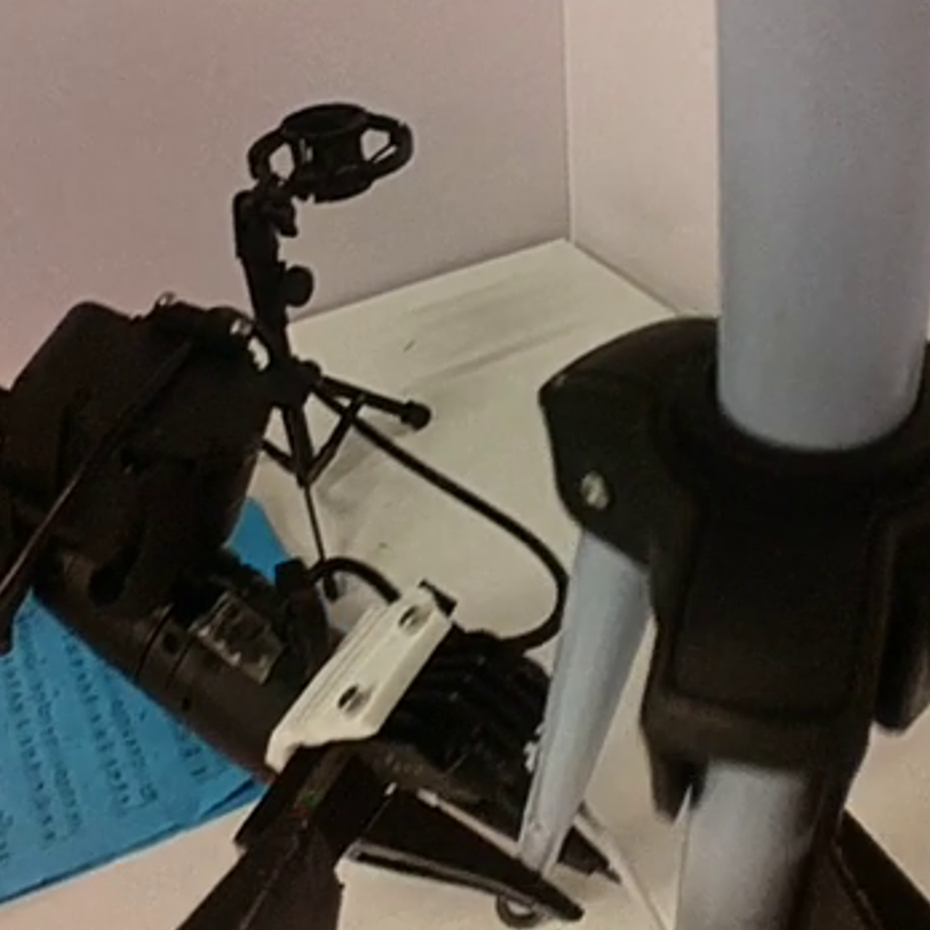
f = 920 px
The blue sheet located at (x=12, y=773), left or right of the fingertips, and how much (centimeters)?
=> 27.9 centimeters left
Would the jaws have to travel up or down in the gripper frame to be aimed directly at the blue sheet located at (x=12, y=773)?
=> down
